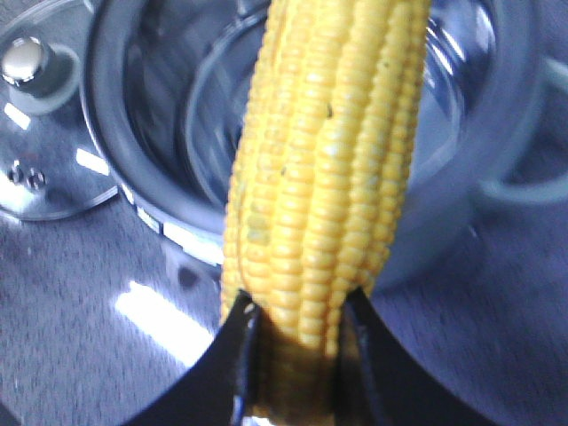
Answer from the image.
(1) I want to know how far the spot at pixel column 188, row 98 is from the camera. I need it in millimetres. Roughly is fine.
Solution: 303
(2) Could you figure out which of the spot at pixel column 101, row 286 and the spot at pixel column 351, row 289 is farther away?
Solution: spot at pixel column 101, row 286
(3) Kindly provide the distance between the spot at pixel column 101, row 286 and the spot at pixel column 188, row 98. I need it in millimetres. Roughly is fine.
Solution: 162
(4) Determine whether the spot at pixel column 305, row 371 is located at a distance greater than 62 mm from the camera. Return a boolean.
Solution: True
